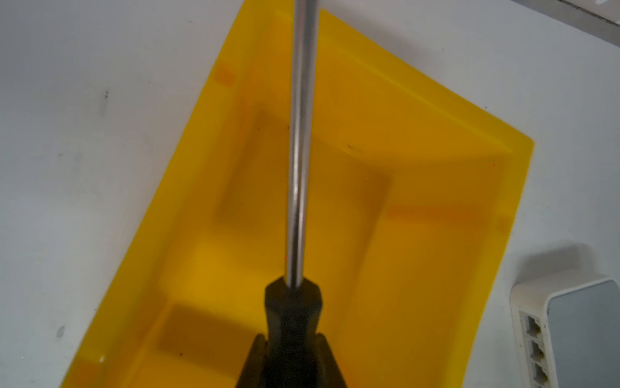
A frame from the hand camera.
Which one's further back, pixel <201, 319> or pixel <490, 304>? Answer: Comparing pixel <490, 304> and pixel <201, 319>, the more distant object is pixel <490, 304>.
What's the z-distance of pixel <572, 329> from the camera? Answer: In camera coordinates, pixel <572, 329> has a depth of 185 mm.
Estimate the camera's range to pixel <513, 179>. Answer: Looking through the camera, pixel <513, 179> is about 107 mm away.
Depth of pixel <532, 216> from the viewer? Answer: The z-distance from the camera to pixel <532, 216> is 210 mm.
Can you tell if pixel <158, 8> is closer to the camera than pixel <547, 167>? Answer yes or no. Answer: yes
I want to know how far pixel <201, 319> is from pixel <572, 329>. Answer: The distance separating pixel <201, 319> and pixel <572, 329> is roughly 237 mm.
